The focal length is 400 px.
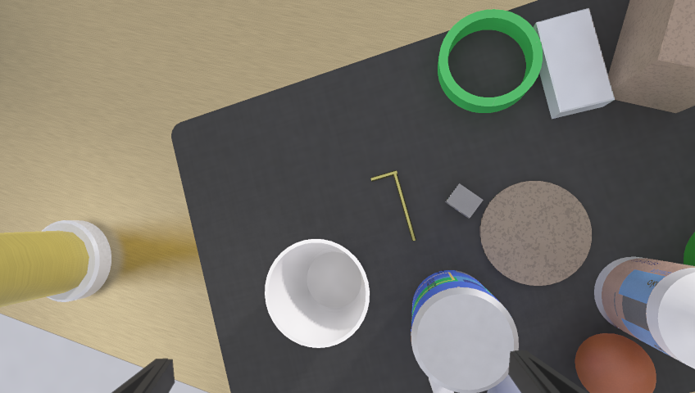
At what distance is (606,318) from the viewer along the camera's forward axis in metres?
0.362

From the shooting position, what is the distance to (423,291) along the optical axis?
340mm

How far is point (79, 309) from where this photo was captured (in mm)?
458

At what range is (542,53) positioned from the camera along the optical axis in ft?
1.212

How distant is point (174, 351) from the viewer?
1.430 ft

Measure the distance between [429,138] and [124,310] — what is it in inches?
15.06

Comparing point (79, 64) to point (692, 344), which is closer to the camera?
point (692, 344)

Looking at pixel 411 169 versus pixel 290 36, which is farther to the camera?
pixel 290 36

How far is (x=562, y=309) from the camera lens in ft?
1.226

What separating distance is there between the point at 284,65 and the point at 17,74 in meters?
0.340

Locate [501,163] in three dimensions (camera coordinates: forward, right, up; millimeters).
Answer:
(390, 150, 32)

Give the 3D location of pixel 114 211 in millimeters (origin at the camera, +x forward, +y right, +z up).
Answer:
(458, -265, -17)

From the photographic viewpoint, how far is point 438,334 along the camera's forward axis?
28.5cm

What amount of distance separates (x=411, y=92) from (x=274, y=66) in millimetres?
151

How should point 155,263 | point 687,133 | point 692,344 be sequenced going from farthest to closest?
point 155,263 → point 687,133 → point 692,344

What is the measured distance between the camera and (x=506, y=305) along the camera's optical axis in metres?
0.382

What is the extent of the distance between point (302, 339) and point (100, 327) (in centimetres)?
26.8
